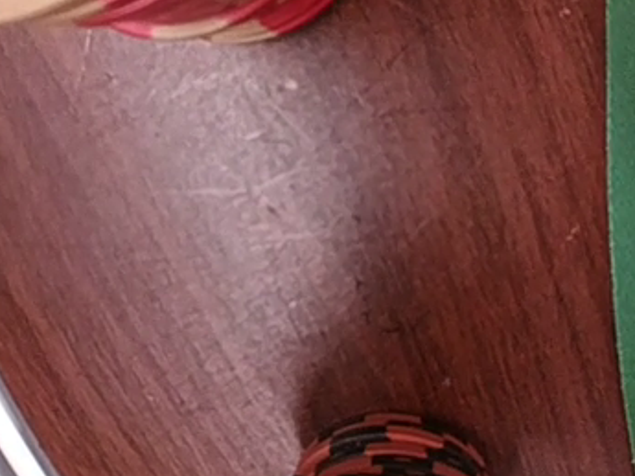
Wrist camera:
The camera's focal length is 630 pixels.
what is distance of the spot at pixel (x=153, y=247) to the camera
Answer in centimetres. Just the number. 11.2
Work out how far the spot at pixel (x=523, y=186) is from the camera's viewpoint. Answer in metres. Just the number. 0.098
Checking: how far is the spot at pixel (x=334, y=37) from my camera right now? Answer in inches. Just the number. 3.8
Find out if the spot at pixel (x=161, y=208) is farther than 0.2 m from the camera no
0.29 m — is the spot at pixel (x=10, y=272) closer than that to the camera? yes
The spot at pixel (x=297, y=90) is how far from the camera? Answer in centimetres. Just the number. 10.1
